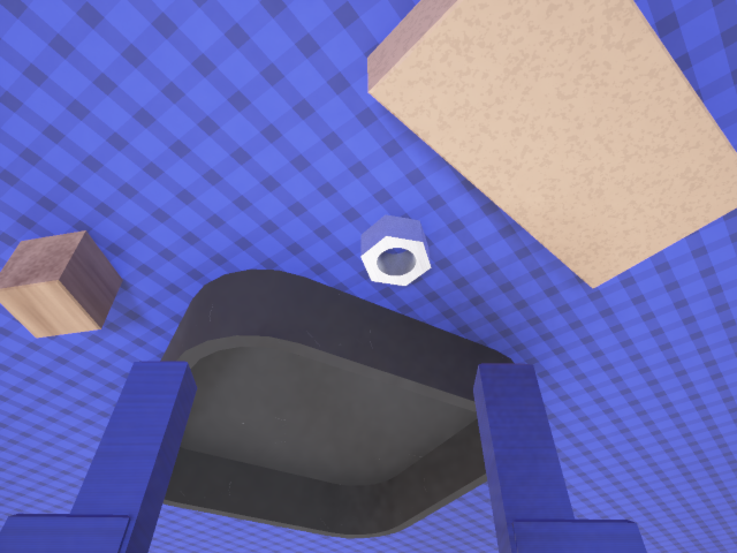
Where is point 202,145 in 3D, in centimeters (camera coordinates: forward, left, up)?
(19.4, 6.1, 4.8)

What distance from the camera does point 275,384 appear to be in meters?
0.30

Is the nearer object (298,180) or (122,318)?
(298,180)

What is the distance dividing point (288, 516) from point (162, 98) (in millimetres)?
287

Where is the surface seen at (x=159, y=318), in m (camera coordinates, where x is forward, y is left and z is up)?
(0.263, 0.103, -0.021)

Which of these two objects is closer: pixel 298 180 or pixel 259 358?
pixel 298 180

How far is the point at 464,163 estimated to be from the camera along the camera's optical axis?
171 millimetres

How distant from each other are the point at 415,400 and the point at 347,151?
170mm

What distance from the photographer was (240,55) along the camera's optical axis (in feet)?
0.56

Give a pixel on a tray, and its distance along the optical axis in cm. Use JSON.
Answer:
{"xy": [321, 416], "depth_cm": 32.6}

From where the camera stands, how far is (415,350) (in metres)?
0.25

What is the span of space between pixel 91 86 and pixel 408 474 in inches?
12.02

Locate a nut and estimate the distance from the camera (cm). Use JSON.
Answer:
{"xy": [395, 263], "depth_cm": 22.9}

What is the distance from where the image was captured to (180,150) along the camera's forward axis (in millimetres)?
196

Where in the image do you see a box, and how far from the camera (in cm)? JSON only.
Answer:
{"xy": [562, 122], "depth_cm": 16.1}

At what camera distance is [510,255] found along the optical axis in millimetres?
235

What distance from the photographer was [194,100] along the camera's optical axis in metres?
0.18

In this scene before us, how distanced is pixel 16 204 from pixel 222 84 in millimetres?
104

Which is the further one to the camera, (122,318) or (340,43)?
(122,318)

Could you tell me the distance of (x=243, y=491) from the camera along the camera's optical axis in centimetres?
35.6

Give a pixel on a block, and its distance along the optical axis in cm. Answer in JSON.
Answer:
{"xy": [59, 285], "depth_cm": 20.3}
